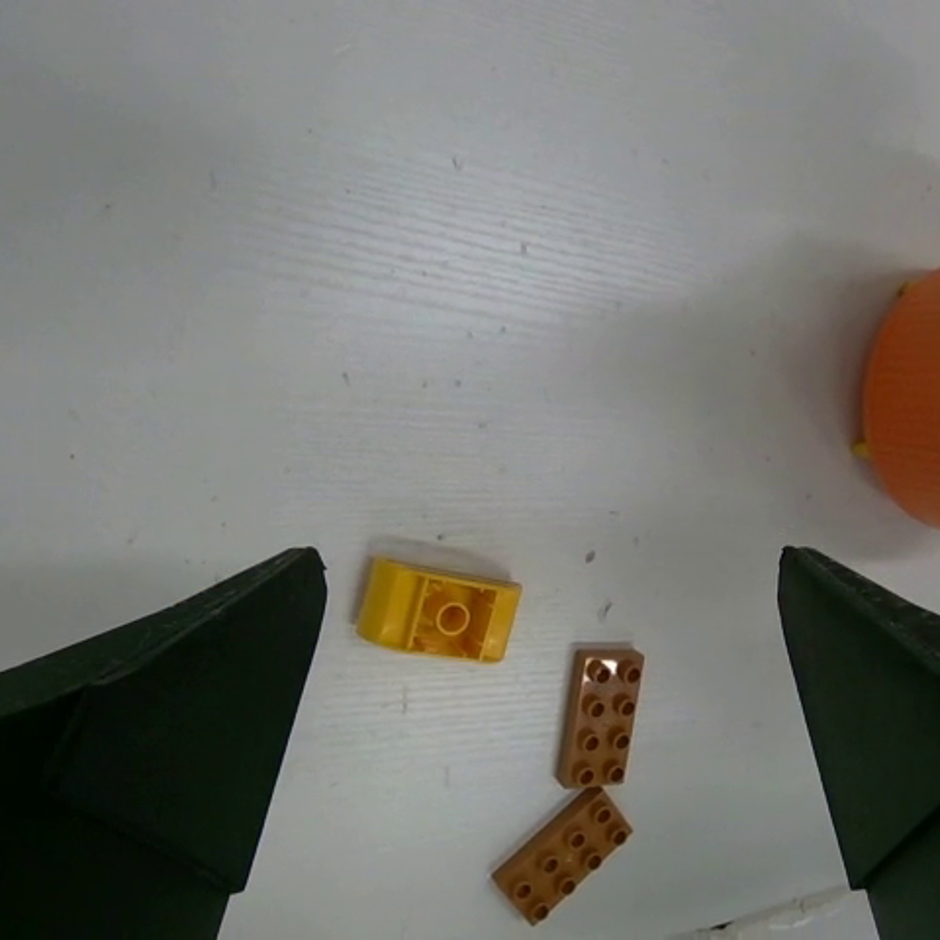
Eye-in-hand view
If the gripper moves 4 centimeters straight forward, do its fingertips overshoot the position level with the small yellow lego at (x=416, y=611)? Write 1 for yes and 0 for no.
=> 0
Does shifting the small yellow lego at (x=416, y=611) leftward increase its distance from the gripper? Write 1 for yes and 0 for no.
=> 1
